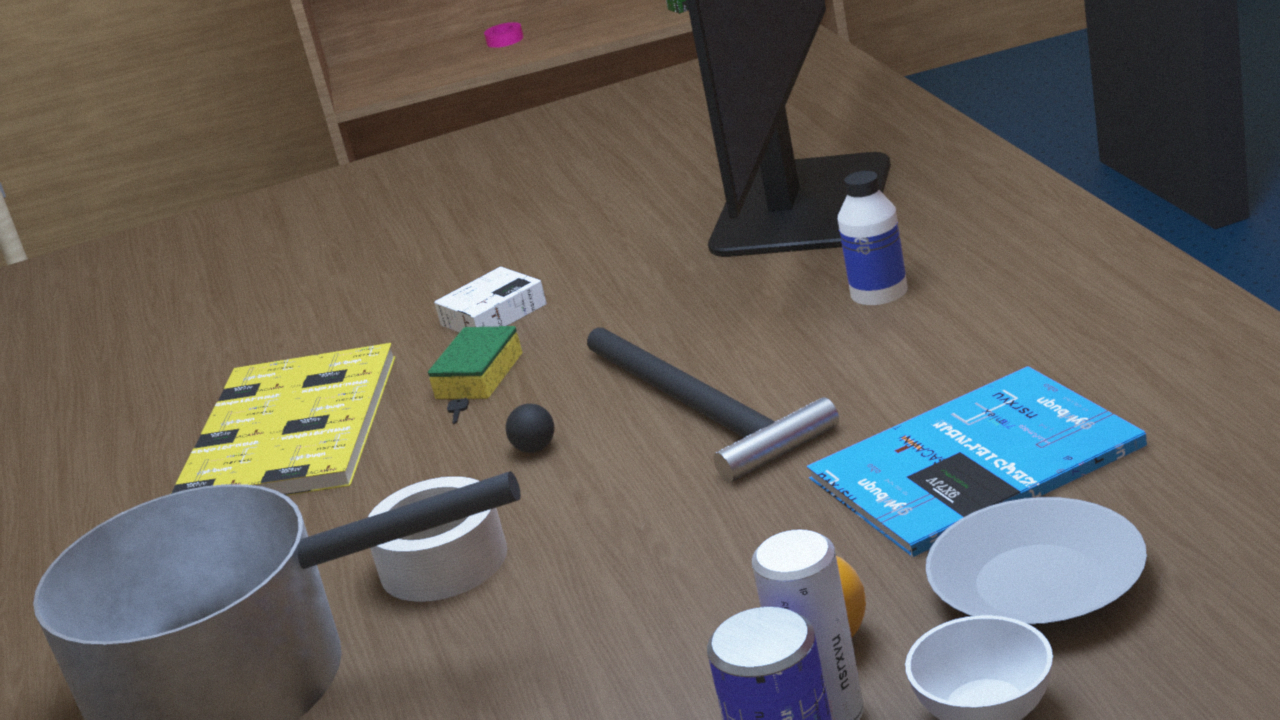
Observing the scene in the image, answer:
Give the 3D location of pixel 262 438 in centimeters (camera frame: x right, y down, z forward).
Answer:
(-34.8, 7.2, 172.3)

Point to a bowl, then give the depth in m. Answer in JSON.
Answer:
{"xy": [980, 669], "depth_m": 1.235}

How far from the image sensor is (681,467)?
1.558 meters

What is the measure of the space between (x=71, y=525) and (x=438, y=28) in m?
1.472

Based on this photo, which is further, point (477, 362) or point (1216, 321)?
point (477, 362)

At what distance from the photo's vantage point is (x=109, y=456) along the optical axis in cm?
179.1

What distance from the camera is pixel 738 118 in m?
1.711

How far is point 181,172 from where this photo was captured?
3802 mm

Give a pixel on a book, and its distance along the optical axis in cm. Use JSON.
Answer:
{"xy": [974, 457], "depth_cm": 145.8}

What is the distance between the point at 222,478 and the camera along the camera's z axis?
167.0cm

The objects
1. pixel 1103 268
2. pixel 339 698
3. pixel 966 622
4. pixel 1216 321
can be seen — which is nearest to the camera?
pixel 966 622

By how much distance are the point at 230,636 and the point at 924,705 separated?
0.478 m

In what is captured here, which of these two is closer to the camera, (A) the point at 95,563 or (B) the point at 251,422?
(A) the point at 95,563

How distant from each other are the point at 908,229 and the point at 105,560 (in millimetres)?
858

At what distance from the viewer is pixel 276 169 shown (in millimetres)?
3837

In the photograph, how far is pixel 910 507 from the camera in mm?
1414

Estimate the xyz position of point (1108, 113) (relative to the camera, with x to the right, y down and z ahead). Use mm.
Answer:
(832, -438, 3320)

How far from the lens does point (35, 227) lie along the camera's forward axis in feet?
12.446

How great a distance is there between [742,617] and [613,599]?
27.6 centimetres
